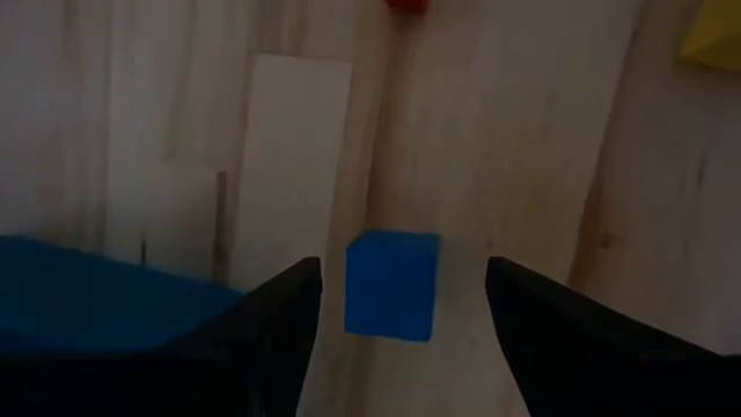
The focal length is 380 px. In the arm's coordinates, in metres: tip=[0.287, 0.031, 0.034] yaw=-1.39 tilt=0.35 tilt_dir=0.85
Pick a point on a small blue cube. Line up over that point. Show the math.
Small blue cube: pixel (394, 284)
Spot straight below the gripper: (411, 271)
Gap right in the picture ~ -0.006 m
Gap up in the picture ~ -0.004 m
Picture right, in the arm's axes = (cos(yaw), sin(yaw)) = (cos(-1.39), sin(-1.39)) = (0.180, -0.984)
Picture up, in the arm's axes = (-sin(yaw), cos(yaw)) = (0.984, 0.180)
Move = gap right * picture right + gap up * picture up = -0.006 * (0.180, -0.984) + (-0.004) * (0.984, 0.180) = (-0.005, 0.005) m
Goal = tip + move = (0.287, 0.031) + (-0.005, 0.005) = (0.282, 0.036) m
Length of the move = sqrt((-0.005)**2 + 0.005**2) = 0.007 m
Lined up before the move (within 0.02 m)? 0.007 < 0.02, so yes
